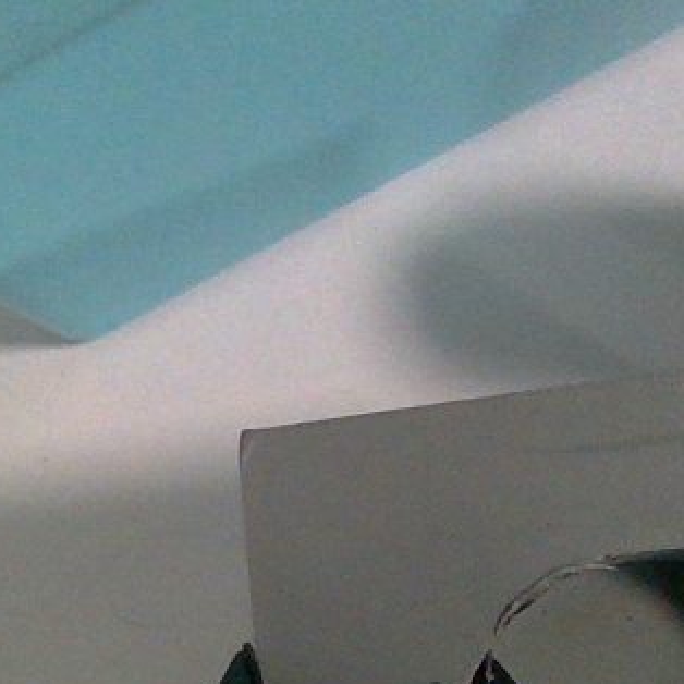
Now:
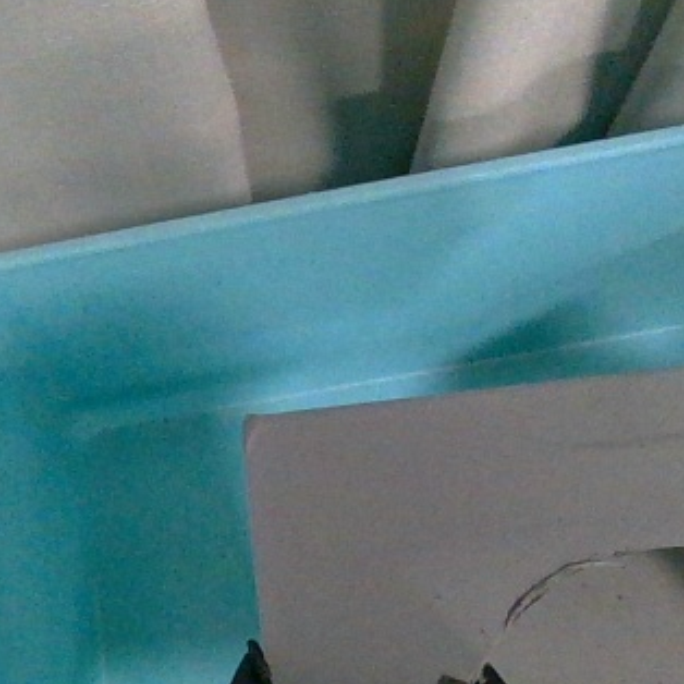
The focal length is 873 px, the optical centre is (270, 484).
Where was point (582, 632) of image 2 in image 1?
moved
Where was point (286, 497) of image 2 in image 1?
moved
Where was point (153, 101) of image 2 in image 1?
out of view
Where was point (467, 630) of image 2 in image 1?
moved
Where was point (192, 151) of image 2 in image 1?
out of view
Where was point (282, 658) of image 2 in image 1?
moved
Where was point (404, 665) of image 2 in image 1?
moved
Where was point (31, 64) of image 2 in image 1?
out of view
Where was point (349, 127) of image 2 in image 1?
out of view
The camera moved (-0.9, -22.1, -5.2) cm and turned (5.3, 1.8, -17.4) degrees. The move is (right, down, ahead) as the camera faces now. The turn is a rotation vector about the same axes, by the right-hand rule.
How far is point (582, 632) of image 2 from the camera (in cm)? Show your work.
Match in image 1: it moved, so can't triangulate
Depth by eye ~ 10.3 cm
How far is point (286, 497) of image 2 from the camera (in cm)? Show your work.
Match in image 1: it moved, so can't triangulate
Depth by eye ~ 9.3 cm
